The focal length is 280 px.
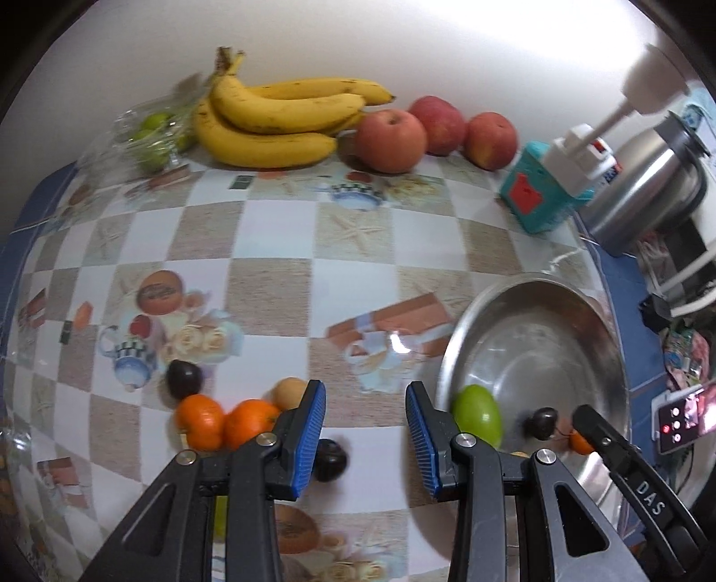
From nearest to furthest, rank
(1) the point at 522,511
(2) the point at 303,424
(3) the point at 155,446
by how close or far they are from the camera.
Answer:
1. (1) the point at 522,511
2. (2) the point at 303,424
3. (3) the point at 155,446

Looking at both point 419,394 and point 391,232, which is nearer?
point 419,394

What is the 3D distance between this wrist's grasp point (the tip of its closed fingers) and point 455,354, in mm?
68

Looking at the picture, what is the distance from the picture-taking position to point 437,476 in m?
0.064

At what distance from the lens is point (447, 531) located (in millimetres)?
148

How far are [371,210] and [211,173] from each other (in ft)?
0.585

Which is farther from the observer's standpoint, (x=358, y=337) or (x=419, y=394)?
(x=358, y=337)

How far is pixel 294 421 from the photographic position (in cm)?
8.5

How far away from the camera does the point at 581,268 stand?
10.29 inches

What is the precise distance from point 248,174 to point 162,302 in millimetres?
151

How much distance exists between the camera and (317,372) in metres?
0.180

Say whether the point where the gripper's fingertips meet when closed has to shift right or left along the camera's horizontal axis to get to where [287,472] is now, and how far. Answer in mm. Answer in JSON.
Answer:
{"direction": "left", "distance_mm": 21}

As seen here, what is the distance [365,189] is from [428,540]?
11.90 inches

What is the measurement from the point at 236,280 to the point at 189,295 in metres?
0.041

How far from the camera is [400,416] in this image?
0.178 metres

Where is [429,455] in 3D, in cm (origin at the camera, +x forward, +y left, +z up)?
(7.0, -1.9, -4.1)

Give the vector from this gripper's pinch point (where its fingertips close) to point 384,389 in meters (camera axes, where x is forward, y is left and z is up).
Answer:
(0.052, -0.015, -0.016)

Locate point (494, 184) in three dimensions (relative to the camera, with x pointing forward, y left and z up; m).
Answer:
(0.287, -0.164, 0.164)

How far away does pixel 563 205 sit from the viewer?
20.9cm

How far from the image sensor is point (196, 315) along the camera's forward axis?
18.0 cm

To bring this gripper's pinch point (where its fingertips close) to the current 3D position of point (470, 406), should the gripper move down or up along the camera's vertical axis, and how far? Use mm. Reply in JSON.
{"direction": "down", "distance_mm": 23}

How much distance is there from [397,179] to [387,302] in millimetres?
140

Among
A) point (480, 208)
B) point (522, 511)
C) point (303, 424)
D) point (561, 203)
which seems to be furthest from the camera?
point (480, 208)

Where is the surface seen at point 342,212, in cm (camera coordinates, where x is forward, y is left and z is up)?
(22.8, 1.8, 8.9)

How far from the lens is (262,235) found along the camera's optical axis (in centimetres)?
20.8

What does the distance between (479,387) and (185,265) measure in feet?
0.800

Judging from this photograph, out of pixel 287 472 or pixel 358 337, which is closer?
pixel 287 472
